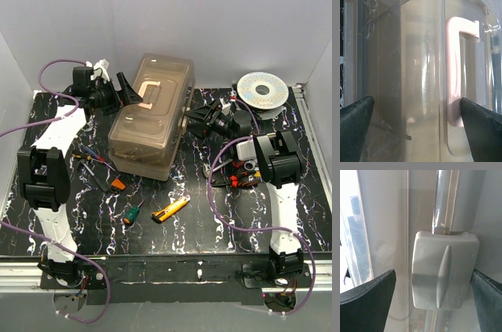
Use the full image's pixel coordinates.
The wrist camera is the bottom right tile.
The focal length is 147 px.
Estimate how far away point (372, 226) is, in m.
0.13
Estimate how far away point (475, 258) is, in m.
0.13
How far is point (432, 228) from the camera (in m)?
0.12
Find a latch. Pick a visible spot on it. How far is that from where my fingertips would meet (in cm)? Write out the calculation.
Where the fingertips would meet: at (432, 271), depth ≈ 14.9 cm
Latch: at (444, 271), depth ≈ 12.7 cm
Ahead = object depth − fingertip depth = 12.7 − 14.9 = -2.2 cm
Right of the fingertips ≈ 1.1 cm
Down from the fingertips ≈ -0.3 cm
Total distance = √(ahead² + right² + down²) = √((-2.2)² + 1.1² + (-0.3)²) = 2.5 cm
